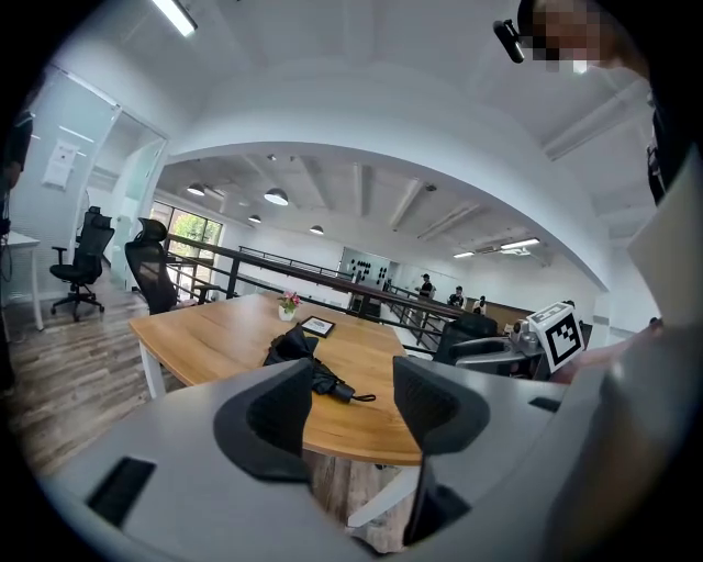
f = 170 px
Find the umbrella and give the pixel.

(x=308, y=351)

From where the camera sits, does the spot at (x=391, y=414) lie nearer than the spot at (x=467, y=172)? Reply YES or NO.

YES

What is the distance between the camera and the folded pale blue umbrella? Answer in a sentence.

The camera can't see the folded pale blue umbrella from here.

